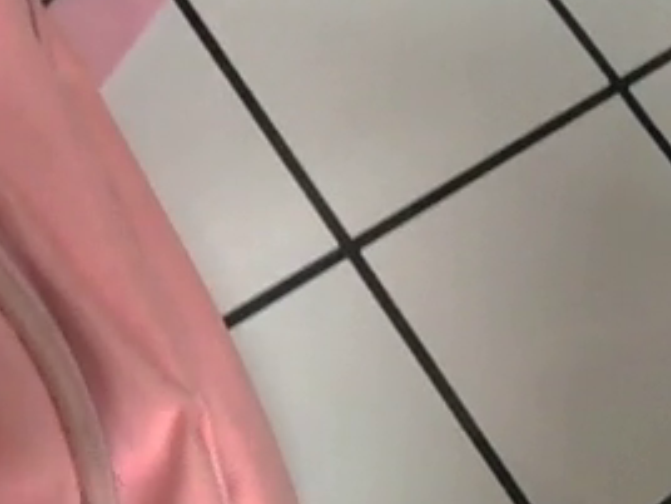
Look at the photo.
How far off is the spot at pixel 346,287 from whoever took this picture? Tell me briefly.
25.9 centimetres, roughly.

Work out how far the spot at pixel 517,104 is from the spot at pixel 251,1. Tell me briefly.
They're about 8.1 centimetres apart.

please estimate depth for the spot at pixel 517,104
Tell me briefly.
Looks like 28.9 centimetres.

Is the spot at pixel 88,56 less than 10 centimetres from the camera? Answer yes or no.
no

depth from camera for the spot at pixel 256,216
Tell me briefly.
I'd estimate 25.9 centimetres.

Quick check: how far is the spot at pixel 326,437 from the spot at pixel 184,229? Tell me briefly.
Straight line: 6.4 centimetres.

